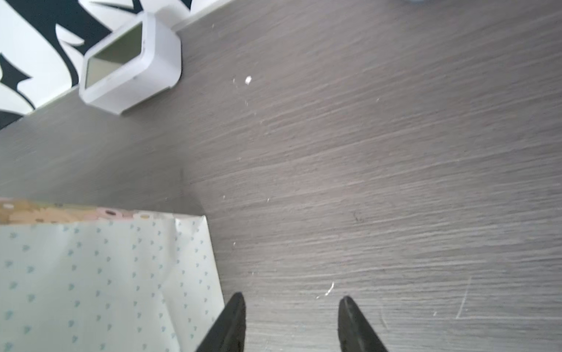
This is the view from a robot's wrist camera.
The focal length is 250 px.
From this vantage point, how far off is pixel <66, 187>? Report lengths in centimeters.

That's 41.0 cm.

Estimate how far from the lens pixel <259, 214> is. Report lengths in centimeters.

Close to 24.2 cm.

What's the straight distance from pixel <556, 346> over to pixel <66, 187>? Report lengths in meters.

That's roughly 0.575 m.

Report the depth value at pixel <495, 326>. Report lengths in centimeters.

15.3 cm from the camera.

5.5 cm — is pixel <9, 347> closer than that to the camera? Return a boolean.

False

